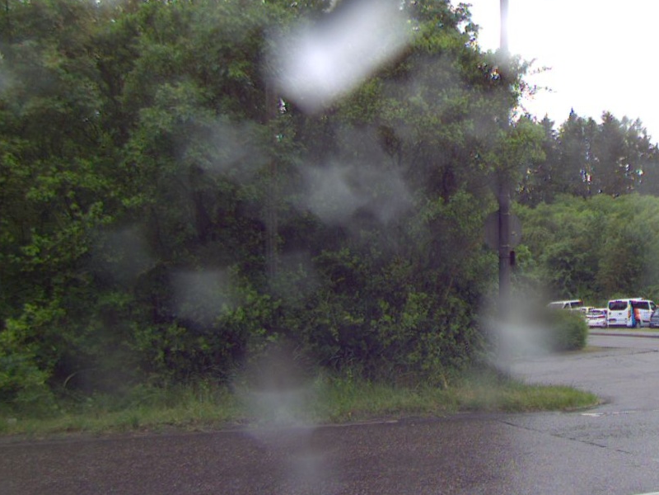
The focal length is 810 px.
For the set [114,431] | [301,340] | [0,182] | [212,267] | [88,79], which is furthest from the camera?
[212,267]

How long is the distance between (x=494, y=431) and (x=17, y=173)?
660 centimetres

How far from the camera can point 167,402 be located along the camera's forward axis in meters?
9.86

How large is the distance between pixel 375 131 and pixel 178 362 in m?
3.79

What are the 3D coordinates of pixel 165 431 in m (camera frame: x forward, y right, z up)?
(8.67, -1.68, -1.86)

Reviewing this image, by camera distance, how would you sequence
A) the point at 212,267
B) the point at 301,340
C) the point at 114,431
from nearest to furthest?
the point at 114,431, the point at 301,340, the point at 212,267

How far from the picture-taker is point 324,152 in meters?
12.4

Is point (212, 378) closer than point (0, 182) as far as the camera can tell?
No

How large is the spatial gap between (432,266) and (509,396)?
2.19m

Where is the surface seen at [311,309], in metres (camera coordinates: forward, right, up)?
(11.01, -0.21, -0.81)

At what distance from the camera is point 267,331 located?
39.2 feet

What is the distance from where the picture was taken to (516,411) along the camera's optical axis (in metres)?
10.1

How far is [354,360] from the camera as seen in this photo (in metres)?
11.3

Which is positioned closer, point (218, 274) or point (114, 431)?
point (114, 431)

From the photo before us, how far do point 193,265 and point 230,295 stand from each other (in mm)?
593

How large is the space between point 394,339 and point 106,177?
14.5 ft

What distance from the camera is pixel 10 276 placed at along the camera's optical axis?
1112 centimetres

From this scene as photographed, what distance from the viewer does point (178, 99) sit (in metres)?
9.36

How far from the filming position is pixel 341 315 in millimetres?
11029

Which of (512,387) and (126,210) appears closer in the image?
(126,210)

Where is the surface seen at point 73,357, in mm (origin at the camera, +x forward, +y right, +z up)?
(12315, -3654, -1548)

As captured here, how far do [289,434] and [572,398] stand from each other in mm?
4253

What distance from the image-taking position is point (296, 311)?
10.9 meters
